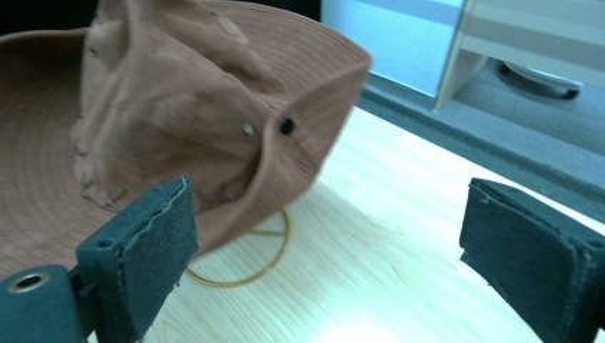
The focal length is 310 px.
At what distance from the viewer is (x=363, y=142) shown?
54.7cm

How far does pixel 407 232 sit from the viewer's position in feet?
1.38

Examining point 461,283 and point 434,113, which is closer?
point 461,283

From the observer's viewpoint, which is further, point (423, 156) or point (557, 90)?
point (557, 90)

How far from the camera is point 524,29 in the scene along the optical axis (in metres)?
1.17

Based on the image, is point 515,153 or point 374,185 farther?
point 515,153

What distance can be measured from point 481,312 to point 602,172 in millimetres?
1319

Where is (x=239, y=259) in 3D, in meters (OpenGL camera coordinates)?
(-0.082, -0.115, -0.403)

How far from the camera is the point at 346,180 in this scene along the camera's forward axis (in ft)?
1.60

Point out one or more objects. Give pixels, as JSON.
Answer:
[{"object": "yellow wire ring", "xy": [250, 270]}]

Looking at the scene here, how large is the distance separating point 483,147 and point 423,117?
0.30 meters

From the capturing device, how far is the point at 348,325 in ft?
1.13

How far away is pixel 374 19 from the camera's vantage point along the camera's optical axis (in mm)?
1431

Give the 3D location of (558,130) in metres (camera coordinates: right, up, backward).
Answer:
(1.168, 0.184, -1.400)

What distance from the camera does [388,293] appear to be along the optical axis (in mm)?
366

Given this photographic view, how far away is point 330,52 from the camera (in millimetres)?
327

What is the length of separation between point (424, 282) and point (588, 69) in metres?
1.26

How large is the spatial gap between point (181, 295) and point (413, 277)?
0.28 meters
